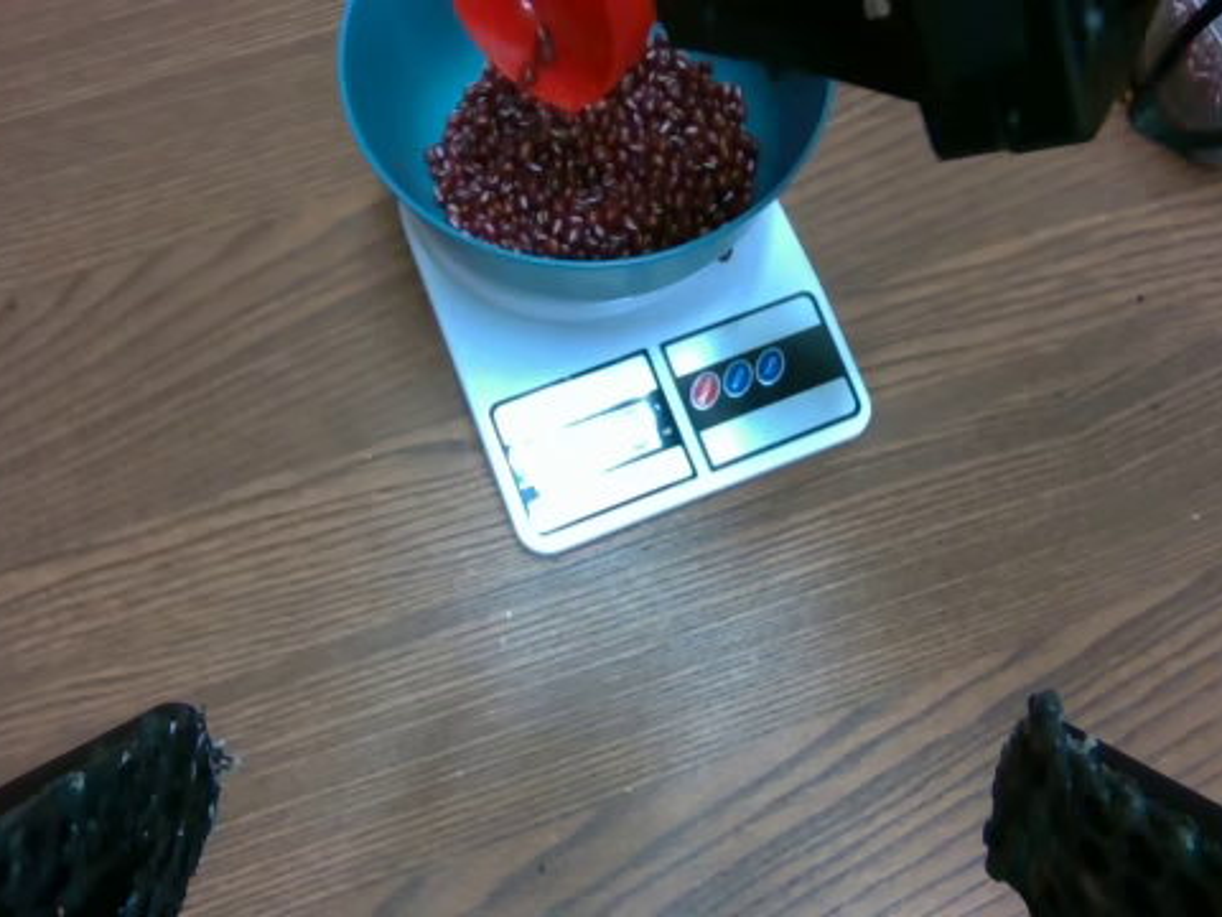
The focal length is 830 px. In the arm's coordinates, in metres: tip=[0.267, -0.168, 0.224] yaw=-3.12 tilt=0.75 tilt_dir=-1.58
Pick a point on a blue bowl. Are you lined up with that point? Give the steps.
Blue bowl: pixel (408, 54)
Spot straight below the gripper: (595, 721)
Offset right in the picture: about -0.075 m
Offset up in the picture: about 0.237 m
Picture right, in the arm's axes = (cos(yaw), sin(yaw)) = (cos(-3.12), sin(-3.12)) = (-1.000, -0.022)
Picture up, in the arm's axes = (-sin(yaw), cos(yaw)) = (0.022, -1.000)
Move = offset right * picture right + offset up * picture up = -0.075 * (-1.000, -0.022) + 0.237 * (0.022, -1.000) = (0.080, -0.235) m
Goal = tip + move = (0.267, -0.168) + (0.080, -0.235) = (0.347, -0.403) m
Distance to move = sqrt(0.080^2 + (-0.235)^2) = 0.248 m
Lined up (within 0.02 m)? 0.248 >= 0.02, so no
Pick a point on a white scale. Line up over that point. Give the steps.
White scale: pixel (658, 398)
Spot straight below the gripper: (595, 721)
Offset right in the picture: about 0.022 m
Offset up in the picture: about 0.124 m
Picture right, in the arm's axes = (cos(yaw), sin(yaw)) = (cos(-3.12), sin(-3.12)) = (-1.000, -0.022)
Picture up, in the arm's axes = (-sin(yaw), cos(yaw)) = (0.022, -1.000)
Move = offset right * picture right + offset up * picture up = 0.022 * (-1.000, -0.022) + 0.124 * (0.022, -1.000) = (-0.019, -0.124) m
Goal = tip + move = (0.267, -0.168) + (-0.019, -0.124) = (0.248, -0.292) m
Distance to move = sqrt((-0.019)^2 + (-0.124)^2) = 0.125 m
Lined up already (within 0.02 m)? 0.125 >= 0.02, so no
